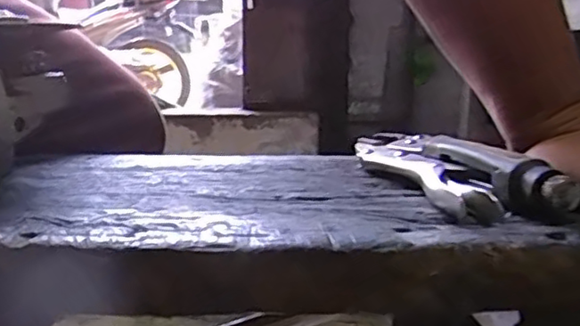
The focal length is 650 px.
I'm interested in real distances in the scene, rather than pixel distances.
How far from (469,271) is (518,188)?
61 mm

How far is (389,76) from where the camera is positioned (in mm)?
1233

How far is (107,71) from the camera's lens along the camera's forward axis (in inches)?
21.66

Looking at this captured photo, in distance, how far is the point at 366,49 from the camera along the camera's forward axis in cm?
121.7

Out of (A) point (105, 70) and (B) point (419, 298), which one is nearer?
(B) point (419, 298)

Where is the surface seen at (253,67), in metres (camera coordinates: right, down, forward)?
(-0.066, -0.172, 1.189)

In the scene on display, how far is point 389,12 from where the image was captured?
3.920 feet

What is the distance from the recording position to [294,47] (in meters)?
1.188

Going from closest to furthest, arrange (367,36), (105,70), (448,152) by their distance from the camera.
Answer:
(448,152) < (105,70) < (367,36)

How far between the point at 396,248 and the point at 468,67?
13.6cm

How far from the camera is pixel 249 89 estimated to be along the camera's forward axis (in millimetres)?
1180

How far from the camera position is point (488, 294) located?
0.266 metres

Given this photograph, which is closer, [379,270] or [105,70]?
[379,270]

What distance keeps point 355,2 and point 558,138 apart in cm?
93.4

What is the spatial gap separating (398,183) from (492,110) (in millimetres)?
66

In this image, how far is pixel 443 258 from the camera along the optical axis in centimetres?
26.5

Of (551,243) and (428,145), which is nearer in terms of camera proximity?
(551,243)

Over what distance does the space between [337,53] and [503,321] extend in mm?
991

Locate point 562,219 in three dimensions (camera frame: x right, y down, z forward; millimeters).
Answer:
(121, 25, 290)

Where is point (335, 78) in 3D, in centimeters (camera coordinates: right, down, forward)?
(8.4, -15.5, 122.2)

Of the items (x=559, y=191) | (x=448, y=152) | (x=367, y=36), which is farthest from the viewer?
(x=367, y=36)

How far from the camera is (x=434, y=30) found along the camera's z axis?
1.218ft

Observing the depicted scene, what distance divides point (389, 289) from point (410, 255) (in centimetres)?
1.7
